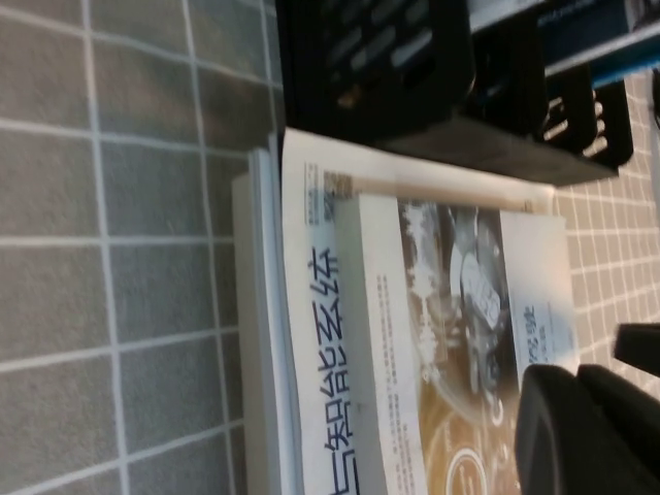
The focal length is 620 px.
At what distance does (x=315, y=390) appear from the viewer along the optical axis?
0.757 ft

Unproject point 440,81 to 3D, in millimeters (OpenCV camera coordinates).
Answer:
(47, -72, 257)

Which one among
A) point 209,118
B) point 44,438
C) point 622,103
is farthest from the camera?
point 622,103

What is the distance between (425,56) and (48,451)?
211mm

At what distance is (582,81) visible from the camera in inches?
16.15

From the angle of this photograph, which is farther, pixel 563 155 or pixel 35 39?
pixel 563 155

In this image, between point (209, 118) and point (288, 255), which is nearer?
point (288, 255)

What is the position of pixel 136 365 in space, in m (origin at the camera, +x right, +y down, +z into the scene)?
(-0.074, 0.043, 0.245)

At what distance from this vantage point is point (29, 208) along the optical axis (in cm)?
22.7

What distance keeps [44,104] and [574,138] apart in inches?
12.94

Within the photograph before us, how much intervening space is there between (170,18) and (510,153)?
0.181 meters

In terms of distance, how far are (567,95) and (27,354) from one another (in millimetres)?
359

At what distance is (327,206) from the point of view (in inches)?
9.90

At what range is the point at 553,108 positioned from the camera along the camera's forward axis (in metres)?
0.422

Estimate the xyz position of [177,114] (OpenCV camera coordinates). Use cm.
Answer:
(-6.8, -6.5, 28.8)

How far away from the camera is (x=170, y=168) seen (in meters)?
0.278

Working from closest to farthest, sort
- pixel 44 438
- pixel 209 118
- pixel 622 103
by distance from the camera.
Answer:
pixel 44 438
pixel 209 118
pixel 622 103

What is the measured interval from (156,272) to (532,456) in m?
0.190

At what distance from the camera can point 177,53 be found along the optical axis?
0.967 feet

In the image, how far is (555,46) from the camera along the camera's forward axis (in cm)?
34.3

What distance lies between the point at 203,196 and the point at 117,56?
0.069 metres

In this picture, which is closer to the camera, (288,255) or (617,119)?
(288,255)

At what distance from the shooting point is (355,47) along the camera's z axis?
0.302 m
